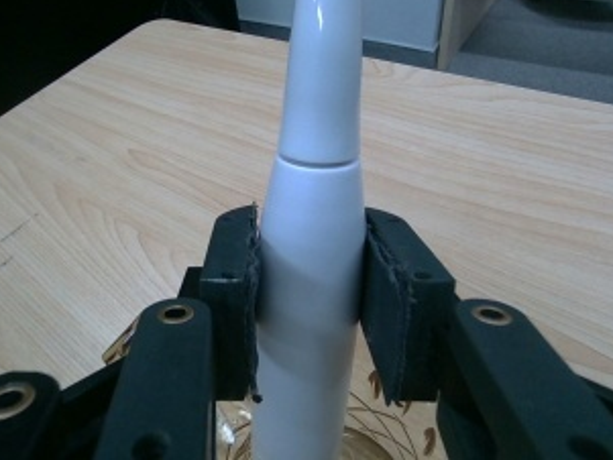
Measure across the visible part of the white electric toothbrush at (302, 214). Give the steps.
Physical size ≈ 2.0 cm
Endpoints: (263, 213), (363, 217)
Apparent size = √((363 − 263)² + (217 − 213)²) = 100 px
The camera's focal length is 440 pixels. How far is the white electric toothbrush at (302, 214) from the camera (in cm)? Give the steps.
Distance from the camera = focal length × physical size / apparent size = 440 × 2.0 / 100 = 8.8 cm
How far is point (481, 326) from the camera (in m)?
0.067
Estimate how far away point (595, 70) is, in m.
1.203
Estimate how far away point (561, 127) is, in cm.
27.9
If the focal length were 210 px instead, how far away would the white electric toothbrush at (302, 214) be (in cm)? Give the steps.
Distance from the camera = focal length × physical size / apparent size = 210 × 2.0 / 100 = 4.2 cm
